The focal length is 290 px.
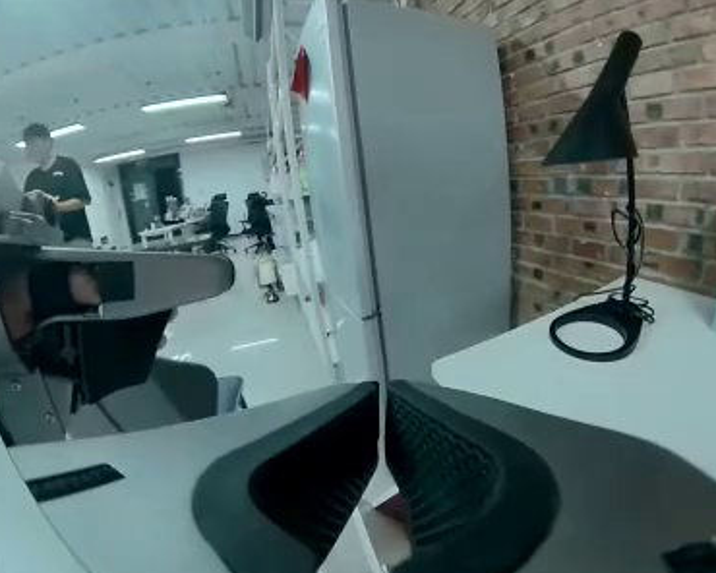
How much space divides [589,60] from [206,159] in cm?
457.1

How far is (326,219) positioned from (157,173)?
167.91 inches

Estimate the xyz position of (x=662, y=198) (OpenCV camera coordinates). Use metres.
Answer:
(0.674, -0.167, 0.430)

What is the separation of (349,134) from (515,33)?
2.163 feet

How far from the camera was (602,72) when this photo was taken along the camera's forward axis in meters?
0.281

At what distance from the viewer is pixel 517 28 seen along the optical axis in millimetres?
596

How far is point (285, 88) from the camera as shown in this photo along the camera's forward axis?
97.2 centimetres

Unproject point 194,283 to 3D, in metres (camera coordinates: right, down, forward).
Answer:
(-0.083, 0.000, 0.142)

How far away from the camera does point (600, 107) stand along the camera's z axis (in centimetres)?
27.8

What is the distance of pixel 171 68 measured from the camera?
267.1 cm

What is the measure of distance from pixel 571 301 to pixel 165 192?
4.880 meters

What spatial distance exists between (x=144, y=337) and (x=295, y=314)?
2.388 m

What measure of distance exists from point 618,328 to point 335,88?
0.746 meters

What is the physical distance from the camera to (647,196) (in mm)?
464

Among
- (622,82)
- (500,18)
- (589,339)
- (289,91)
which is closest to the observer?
(622,82)

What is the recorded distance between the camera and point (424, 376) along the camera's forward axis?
89.3cm

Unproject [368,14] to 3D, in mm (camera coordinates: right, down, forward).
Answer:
(10, -653, 526)

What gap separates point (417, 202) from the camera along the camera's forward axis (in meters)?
0.715

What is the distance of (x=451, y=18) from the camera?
1.899 ft

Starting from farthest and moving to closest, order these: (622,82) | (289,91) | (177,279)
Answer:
(289,91), (622,82), (177,279)

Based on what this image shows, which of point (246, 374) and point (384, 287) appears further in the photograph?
point (246, 374)

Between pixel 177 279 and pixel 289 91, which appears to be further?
pixel 289 91
